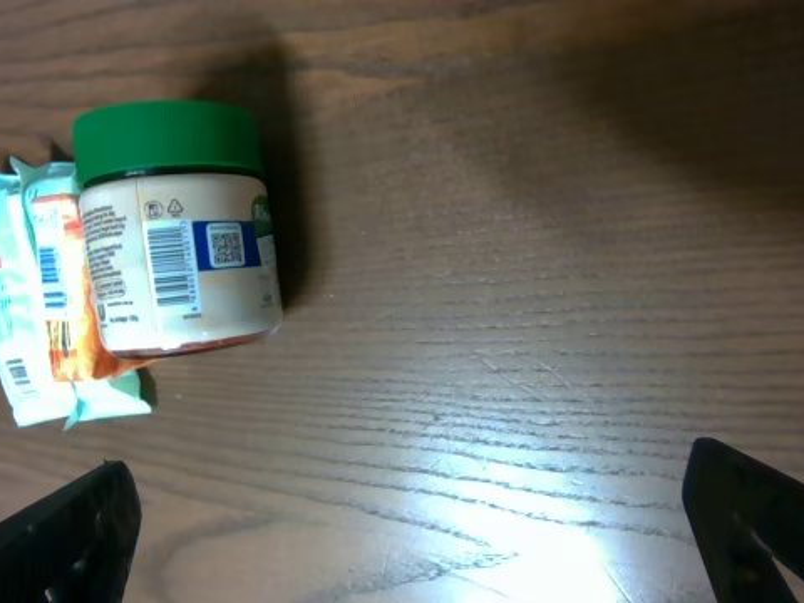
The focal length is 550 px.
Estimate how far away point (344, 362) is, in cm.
22.8
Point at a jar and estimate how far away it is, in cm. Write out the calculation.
Position in the image: (173, 203)
Edges: (157, 102), (196, 350)
Size in the image = sqrt((196 - 157)^2 + (350 - 102)^2) = 251 px
Real size ≈ 8.4 cm
Depth = focal length * real size / size in the image = 550 * 8.4 / 251 = 18.4 cm
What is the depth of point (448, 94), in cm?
19.9
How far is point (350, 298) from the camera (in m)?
0.22
